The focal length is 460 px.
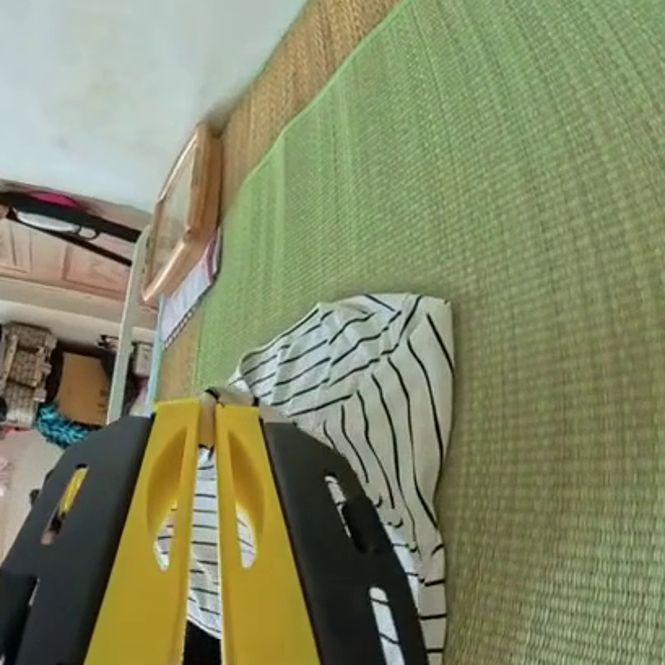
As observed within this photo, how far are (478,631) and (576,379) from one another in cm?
18.5

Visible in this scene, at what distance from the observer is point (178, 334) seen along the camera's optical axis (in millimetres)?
1160

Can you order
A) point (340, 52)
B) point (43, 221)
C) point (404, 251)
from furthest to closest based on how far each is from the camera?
1. point (43, 221)
2. point (340, 52)
3. point (404, 251)

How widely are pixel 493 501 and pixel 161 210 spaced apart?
52.90 inches

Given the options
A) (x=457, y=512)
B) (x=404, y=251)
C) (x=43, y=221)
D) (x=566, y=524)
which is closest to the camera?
(x=566, y=524)

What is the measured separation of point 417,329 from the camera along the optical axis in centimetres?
42.0

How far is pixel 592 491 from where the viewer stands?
26.3 centimetres

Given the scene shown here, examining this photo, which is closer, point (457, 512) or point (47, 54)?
point (457, 512)

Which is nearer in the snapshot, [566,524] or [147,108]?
[566,524]

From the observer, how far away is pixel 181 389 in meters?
1.041

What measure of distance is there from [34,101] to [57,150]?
21.2 centimetres

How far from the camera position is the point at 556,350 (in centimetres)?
32.1

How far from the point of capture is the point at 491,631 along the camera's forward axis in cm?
27.1

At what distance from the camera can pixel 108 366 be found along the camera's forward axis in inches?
108.79

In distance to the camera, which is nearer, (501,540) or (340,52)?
(501,540)

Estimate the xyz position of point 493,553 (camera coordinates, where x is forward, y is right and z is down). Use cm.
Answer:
(29.9, 12.2, 14.9)

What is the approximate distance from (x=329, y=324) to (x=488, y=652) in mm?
384

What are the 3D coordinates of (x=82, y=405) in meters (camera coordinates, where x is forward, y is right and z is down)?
(2.597, -1.587, 0.437)

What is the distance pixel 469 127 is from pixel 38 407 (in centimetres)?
282.4

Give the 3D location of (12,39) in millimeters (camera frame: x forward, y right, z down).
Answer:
(822, -698, -761)

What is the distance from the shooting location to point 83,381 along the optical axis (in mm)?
2651

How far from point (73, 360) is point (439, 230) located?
9.295ft

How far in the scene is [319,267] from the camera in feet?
2.111
